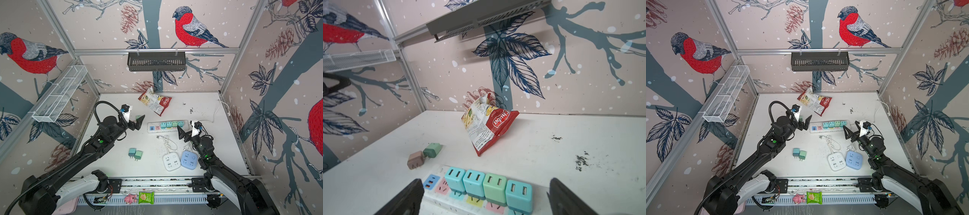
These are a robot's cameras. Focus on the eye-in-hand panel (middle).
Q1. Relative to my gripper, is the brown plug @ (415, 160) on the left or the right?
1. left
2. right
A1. 1. left

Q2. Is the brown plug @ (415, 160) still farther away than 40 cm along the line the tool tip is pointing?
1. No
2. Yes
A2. 1. No

